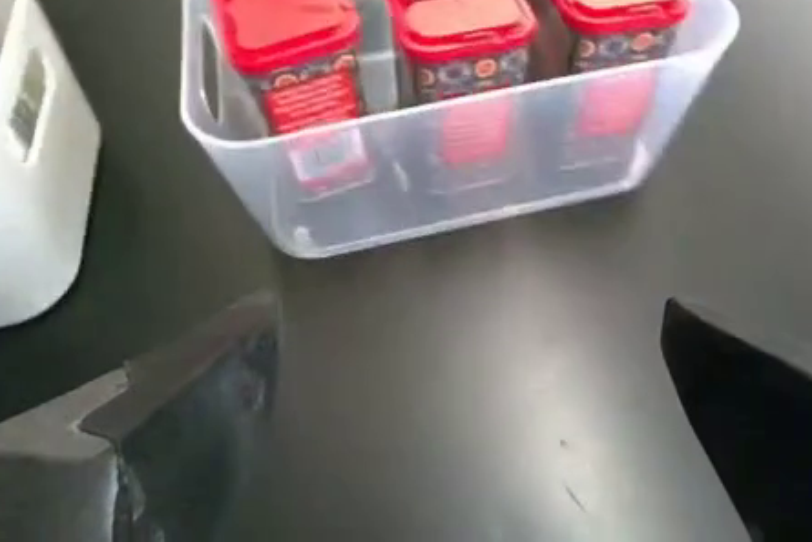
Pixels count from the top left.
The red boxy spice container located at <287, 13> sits 0.146 metres from the gripper's fingertips.
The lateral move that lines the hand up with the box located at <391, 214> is 0.023 metres left.
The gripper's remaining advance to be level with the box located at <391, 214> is 0.120 metres.
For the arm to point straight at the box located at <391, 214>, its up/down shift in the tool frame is 0.025 metres down.
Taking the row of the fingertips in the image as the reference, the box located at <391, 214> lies above it.
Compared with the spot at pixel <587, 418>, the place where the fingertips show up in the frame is higher.
